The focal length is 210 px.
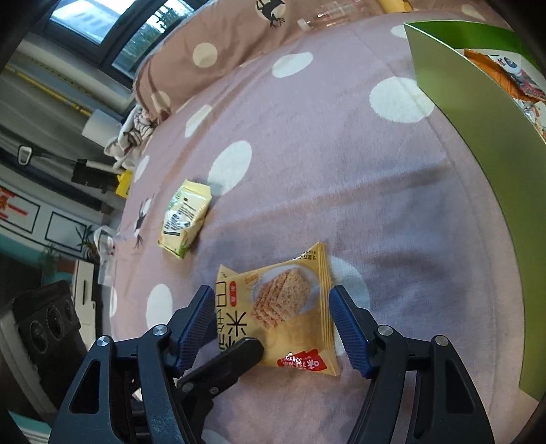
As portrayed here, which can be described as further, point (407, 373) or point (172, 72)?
point (172, 72)

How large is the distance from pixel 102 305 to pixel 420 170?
227.1 cm

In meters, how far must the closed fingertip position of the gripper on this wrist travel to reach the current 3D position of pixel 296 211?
0.07

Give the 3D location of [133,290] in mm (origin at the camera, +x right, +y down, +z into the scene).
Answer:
(-217, 89, 271)

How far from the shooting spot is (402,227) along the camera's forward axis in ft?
0.38

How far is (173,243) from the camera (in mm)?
209

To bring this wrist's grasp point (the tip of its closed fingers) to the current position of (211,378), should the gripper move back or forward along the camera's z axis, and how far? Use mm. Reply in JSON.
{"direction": "back", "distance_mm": 41}

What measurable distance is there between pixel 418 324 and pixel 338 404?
7.1cm

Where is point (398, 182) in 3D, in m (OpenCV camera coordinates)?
(0.088, -0.036, 0.125)

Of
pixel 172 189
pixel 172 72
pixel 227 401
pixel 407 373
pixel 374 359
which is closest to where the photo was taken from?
pixel 374 359

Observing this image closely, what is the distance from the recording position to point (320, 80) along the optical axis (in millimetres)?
199

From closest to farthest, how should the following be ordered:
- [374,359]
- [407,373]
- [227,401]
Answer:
[374,359] < [407,373] < [227,401]

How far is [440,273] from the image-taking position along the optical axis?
0.09 m

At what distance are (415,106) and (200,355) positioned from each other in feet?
0.99

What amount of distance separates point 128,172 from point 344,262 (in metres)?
0.94

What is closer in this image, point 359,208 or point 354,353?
point 354,353

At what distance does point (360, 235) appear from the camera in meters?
0.13

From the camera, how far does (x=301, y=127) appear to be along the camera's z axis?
19.0 cm

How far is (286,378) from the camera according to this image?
12.1cm

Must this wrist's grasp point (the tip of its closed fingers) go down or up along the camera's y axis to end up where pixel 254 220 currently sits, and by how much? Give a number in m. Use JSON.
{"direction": "up", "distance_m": 0.048}

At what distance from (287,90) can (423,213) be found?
21.8 centimetres

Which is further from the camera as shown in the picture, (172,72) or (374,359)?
(172,72)

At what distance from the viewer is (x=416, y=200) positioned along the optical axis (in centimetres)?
11.4

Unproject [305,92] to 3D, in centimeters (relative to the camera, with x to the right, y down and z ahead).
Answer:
(4.0, -16.7, 20.5)

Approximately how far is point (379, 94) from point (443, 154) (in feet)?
0.30

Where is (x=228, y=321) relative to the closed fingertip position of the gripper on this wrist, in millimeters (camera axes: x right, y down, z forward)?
(-30, 22, 2)

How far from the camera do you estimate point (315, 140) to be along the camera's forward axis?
0.577 feet
